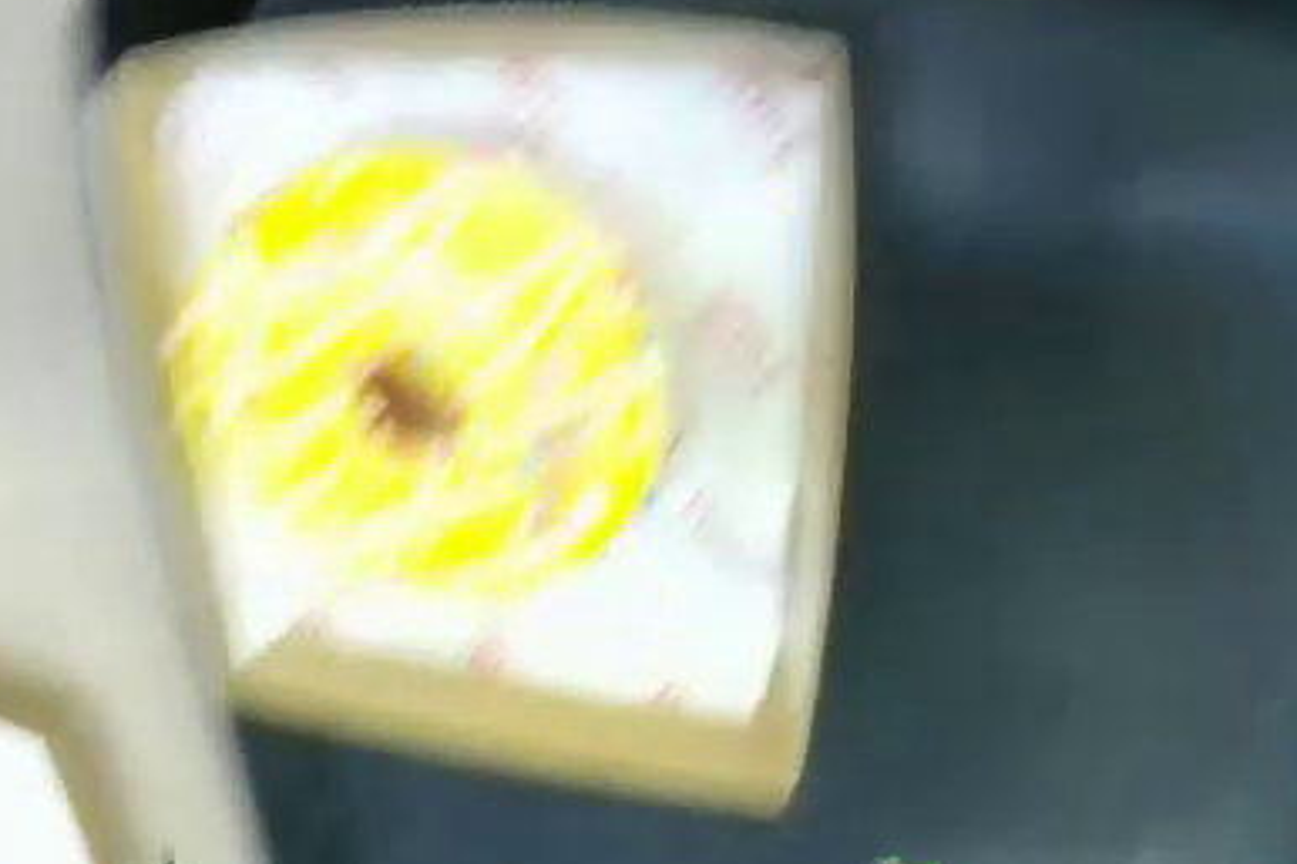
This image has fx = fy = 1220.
The true width of the yellow donut is 8.9 cm.
The camera depth at the black tray @ (1211, 452) is 20.3 cm.
